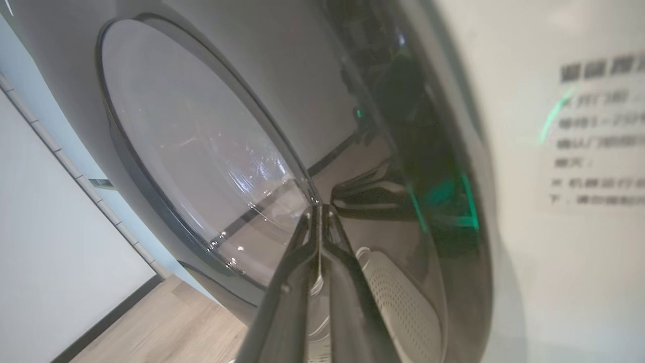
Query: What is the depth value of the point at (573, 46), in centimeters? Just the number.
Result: 4.7
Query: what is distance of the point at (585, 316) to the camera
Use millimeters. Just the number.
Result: 81
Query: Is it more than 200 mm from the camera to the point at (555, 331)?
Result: no
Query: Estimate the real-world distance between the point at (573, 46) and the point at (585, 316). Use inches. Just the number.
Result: 3.7
